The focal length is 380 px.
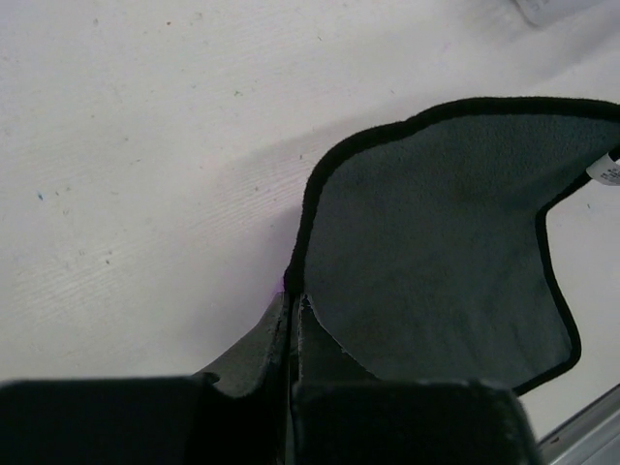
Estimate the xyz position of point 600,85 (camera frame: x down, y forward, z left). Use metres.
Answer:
(-0.152, 0.377, -0.287)

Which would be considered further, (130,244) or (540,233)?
(540,233)

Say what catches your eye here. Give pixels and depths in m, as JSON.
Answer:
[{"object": "towel", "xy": [436, 252], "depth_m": 0.307}]

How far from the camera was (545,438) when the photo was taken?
334mm

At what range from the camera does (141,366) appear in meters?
0.264

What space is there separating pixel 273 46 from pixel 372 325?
0.238 metres

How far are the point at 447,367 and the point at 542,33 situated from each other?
33.3 cm

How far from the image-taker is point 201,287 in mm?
278

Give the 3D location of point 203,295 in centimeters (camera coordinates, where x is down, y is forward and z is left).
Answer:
(4.4, 27.7, 8.3)

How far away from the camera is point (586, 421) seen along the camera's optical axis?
34.3 centimetres

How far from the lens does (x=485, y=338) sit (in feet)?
1.059

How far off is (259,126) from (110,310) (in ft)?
0.569

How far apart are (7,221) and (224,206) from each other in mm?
144

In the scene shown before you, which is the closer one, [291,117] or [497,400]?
[497,400]

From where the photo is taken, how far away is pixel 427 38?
33.7 centimetres

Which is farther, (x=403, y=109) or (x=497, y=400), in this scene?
(x=403, y=109)

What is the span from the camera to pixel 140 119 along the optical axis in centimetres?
27.7

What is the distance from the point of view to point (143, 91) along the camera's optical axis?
10.98 inches
